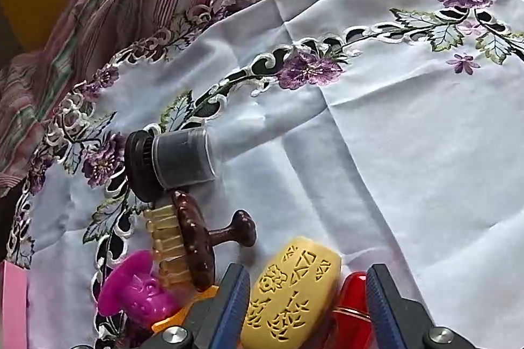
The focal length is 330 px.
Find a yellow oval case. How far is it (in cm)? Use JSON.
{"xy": [292, 308], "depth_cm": 16.2}
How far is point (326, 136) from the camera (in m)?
0.247
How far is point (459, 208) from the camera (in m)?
0.193
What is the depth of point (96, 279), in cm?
23.1
